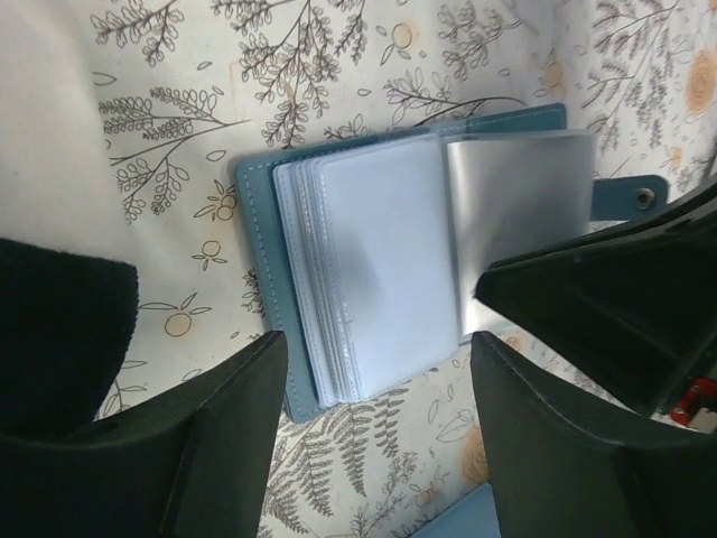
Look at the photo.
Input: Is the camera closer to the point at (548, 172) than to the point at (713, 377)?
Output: nope
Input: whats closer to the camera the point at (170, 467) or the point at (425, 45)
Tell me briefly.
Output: The point at (170, 467), by the look of it.
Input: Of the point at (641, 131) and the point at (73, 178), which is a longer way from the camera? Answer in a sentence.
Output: I think the point at (641, 131).
